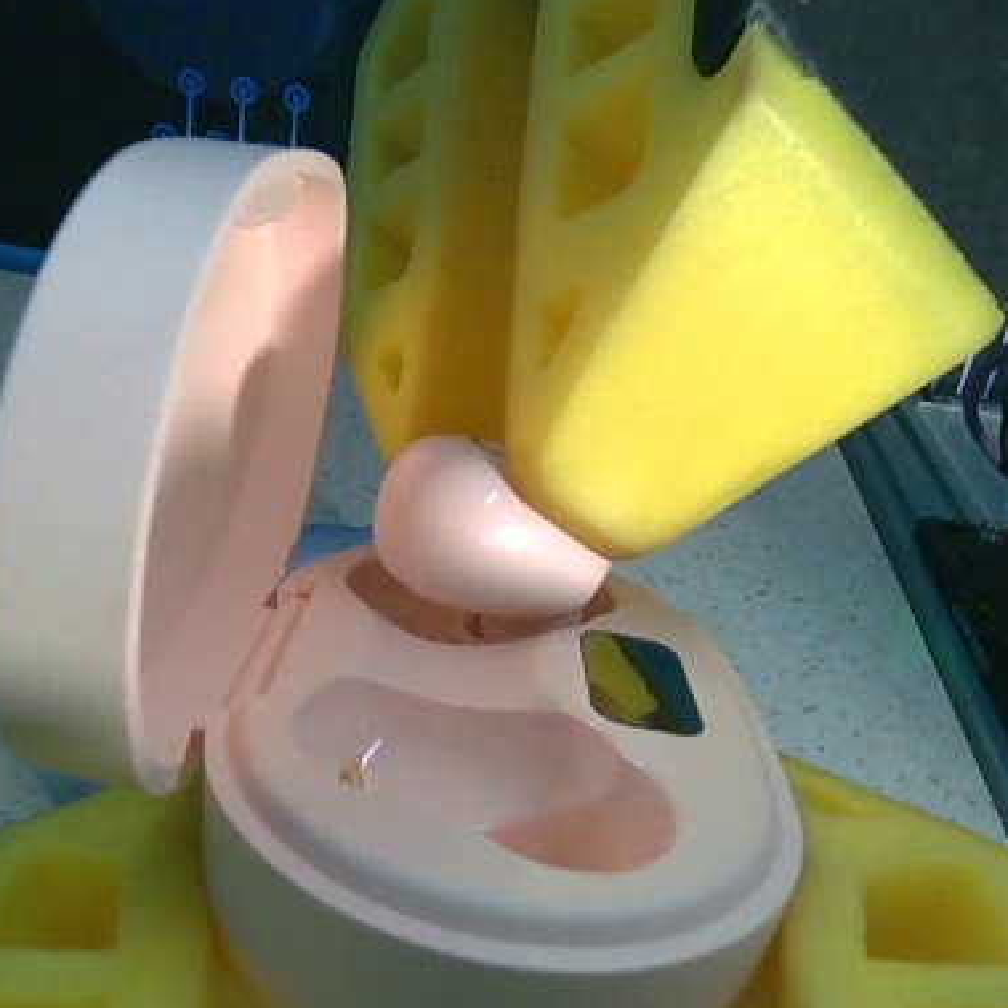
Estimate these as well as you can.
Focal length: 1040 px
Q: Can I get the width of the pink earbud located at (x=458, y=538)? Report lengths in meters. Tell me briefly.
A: About 0.011 m across.
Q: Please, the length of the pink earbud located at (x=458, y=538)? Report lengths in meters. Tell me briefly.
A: Roughly 0.018 m at its longest.
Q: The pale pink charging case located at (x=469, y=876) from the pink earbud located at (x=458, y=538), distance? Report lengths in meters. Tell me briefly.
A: 0.031 m or so.
